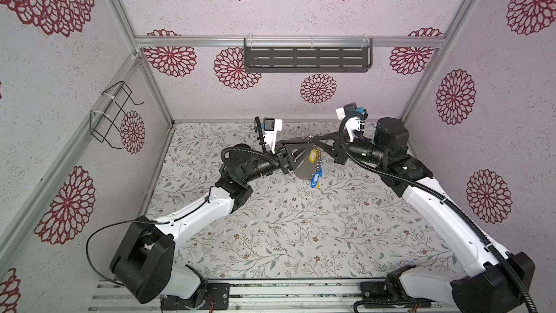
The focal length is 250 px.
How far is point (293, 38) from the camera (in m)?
0.94
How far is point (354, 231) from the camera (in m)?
0.89
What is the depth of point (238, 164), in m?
0.57
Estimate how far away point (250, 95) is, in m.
1.16
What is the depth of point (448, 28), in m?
0.92
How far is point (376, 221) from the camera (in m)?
0.91
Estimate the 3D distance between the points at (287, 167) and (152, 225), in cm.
32.6
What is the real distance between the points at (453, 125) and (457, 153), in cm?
10.7
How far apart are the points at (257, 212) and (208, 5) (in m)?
0.76
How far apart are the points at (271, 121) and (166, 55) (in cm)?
64.6
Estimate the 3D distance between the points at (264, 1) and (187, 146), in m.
0.69
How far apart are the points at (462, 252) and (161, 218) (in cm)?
55.1
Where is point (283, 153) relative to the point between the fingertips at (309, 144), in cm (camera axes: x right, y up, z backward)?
-7.3, -2.3, 4.3
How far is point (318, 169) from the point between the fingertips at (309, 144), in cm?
8.9
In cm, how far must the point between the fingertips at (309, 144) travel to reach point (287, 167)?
9.7
